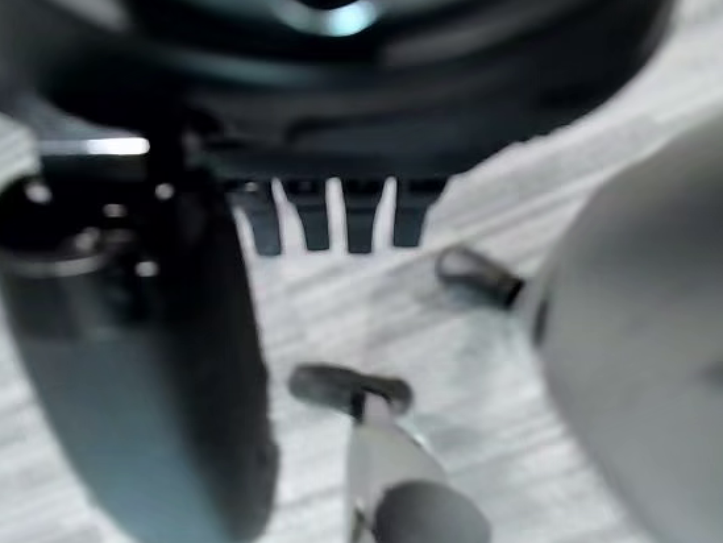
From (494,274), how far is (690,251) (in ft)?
1.33

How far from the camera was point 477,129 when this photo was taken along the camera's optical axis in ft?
0.20

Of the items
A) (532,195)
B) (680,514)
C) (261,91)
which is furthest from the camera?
(532,195)

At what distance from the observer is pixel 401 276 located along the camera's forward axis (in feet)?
1.93

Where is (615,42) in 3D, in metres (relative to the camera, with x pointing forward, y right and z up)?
(0.054, 0.034, 0.031)

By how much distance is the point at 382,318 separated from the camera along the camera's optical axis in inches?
23.31

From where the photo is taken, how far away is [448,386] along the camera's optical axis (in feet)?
1.92

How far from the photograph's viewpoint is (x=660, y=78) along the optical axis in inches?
21.49

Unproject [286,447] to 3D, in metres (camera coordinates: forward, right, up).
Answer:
(0.611, -0.116, -0.271)

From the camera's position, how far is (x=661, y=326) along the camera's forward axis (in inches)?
6.73

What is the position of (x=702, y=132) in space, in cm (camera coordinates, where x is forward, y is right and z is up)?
(20.2, 16.9, 6.9)

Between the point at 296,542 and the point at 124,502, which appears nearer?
the point at 124,502

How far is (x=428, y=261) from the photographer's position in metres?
0.58

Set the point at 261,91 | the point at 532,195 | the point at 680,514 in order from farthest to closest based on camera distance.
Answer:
the point at 532,195 → the point at 680,514 → the point at 261,91

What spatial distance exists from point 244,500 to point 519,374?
0.57 m

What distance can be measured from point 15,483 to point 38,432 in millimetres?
107

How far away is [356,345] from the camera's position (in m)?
0.60

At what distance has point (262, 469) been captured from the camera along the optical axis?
0.267 ft

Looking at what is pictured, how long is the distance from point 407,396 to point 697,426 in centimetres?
44.8

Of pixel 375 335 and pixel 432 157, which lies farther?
pixel 375 335

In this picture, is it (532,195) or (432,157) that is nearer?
(432,157)

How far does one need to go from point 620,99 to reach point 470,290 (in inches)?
12.90

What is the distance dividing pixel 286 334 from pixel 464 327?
10.48 inches
